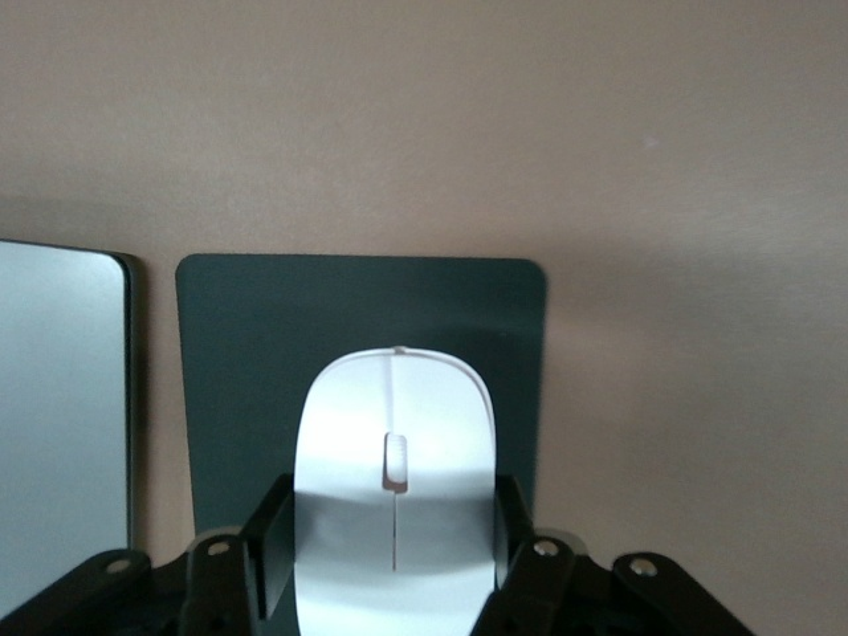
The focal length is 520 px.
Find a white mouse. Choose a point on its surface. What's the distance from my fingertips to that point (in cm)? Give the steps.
Where the fingertips would meet: pixel (396, 517), depth ≈ 16.4 cm
White mouse: pixel (395, 437), depth ≈ 13.9 cm
Forward = object depth − fingertip depth = 13.9 − 16.4 = -2.5 cm
Right of the fingertips ≈ 0.1 cm
Down from the fingertips ≈ -3.1 cm
Distance = √(forward² + right² + down²) = √((-2.5)² + 0.1² + (-3.1)²) = 4.0 cm
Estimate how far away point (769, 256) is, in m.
0.216
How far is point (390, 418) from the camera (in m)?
0.139
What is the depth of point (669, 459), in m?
0.234
